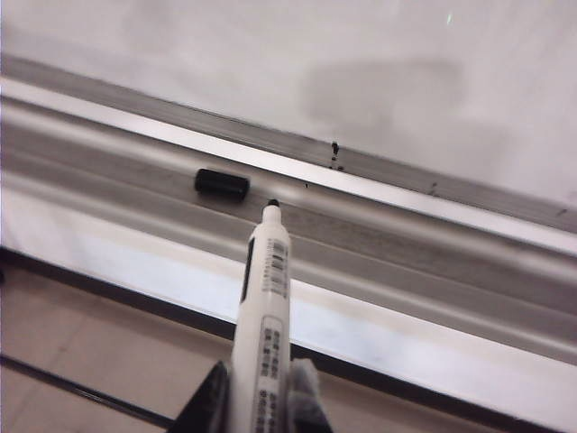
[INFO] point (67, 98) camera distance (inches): 11.0
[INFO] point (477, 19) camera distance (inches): 6.8
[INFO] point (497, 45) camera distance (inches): 7.0
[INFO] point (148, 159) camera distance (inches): 10.9
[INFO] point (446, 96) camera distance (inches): 8.0
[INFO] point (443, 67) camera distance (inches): 7.6
